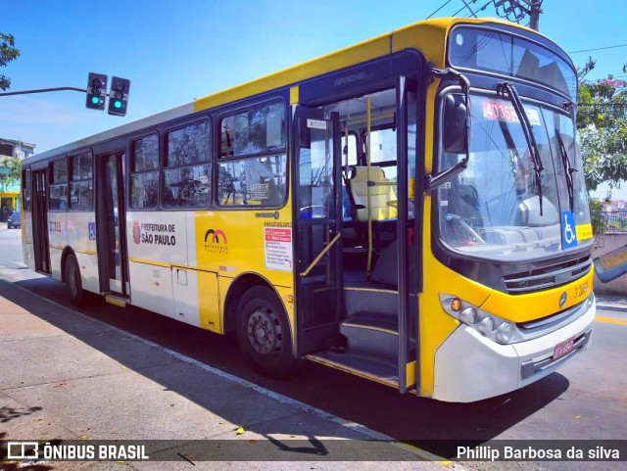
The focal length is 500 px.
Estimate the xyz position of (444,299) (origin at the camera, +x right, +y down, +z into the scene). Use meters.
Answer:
(0.94, 0.46, 3.62)

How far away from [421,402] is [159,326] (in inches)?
191

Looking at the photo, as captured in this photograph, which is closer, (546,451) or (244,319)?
(546,451)

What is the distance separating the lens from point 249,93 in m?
5.27

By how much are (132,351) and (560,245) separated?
4986mm

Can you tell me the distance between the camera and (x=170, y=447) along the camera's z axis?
146 inches

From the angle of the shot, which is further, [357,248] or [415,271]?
[357,248]

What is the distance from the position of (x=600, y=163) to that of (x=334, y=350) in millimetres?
10336

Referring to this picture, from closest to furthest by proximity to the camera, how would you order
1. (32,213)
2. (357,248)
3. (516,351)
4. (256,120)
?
(516,351), (256,120), (357,248), (32,213)

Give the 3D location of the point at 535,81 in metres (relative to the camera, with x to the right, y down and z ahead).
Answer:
(1.85, -1.28, 4.21)

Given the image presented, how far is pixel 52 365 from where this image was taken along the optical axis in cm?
570

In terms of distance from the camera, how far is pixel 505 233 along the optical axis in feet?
12.4

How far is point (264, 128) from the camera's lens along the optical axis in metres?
5.09

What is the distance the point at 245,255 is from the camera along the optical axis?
5336 mm

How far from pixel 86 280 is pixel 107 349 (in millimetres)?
2919

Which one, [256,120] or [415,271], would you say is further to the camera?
[256,120]

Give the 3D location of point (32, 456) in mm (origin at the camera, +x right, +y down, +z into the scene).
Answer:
(-1977, 1559, 3547)

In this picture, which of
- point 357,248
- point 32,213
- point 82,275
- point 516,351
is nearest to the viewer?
point 516,351

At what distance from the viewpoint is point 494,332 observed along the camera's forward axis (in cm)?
354

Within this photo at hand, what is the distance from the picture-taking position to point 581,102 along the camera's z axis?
1314 centimetres

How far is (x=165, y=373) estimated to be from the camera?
213 inches

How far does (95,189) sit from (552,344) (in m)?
7.22

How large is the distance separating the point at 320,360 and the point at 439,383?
1.28 m
